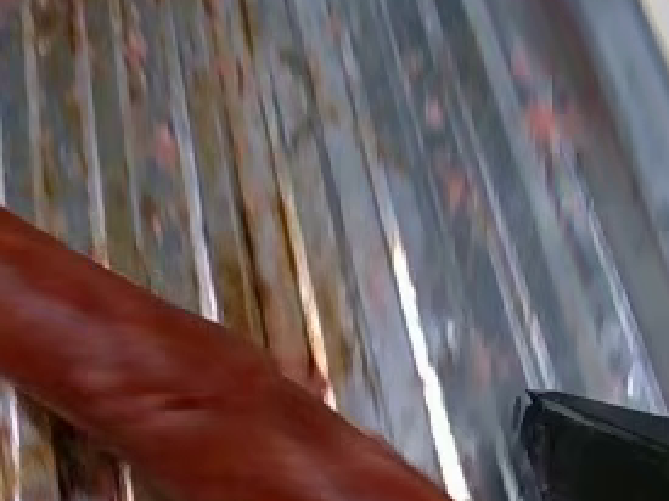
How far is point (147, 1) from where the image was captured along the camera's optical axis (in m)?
0.14

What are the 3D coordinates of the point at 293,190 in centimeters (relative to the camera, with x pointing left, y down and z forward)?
(0.6, -0.8, 12.8)

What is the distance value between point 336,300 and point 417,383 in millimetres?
14

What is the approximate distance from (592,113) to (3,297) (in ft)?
0.27

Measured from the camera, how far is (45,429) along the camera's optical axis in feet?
0.35

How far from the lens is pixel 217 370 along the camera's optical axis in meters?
0.10

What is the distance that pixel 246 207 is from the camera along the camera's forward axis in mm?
125

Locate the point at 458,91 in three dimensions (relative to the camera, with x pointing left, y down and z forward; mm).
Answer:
(-16, -22, 140)

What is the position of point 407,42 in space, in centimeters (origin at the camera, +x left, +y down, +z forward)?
(-1.0, -2.9, 14.2)

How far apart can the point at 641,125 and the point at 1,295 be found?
0.09 m

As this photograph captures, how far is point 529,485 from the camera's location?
115 mm

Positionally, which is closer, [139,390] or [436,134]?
[139,390]

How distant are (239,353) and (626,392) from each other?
1.94 inches

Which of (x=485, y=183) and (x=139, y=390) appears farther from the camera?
(x=485, y=183)

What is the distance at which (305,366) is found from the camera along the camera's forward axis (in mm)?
116

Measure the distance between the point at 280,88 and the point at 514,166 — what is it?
3.3cm

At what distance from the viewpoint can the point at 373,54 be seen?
0.461 ft

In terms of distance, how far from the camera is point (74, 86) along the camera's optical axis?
0.421 ft

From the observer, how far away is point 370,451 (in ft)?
0.33

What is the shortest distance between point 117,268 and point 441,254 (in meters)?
0.04
